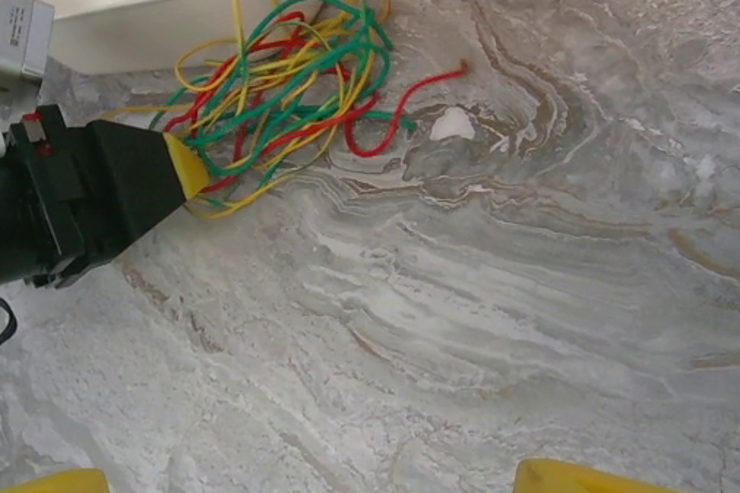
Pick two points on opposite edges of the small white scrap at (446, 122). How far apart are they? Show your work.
True size ≈ 1.8 cm
Edges: (433, 122), (471, 122)
Size in pixels = 471 − 433 = 38 px
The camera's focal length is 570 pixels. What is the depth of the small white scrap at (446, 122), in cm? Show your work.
Depth = focal length × true size ÷ size in pixels = 570 × 1.8 ÷ 38 = 27.0 cm
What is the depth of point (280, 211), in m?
0.309
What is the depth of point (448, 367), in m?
0.239
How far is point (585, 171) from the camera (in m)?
0.234
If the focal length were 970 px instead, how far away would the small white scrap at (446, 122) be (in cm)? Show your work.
Depth = focal length × true size ÷ size in pixels = 970 × 1.8 ÷ 38 = 45.9 cm
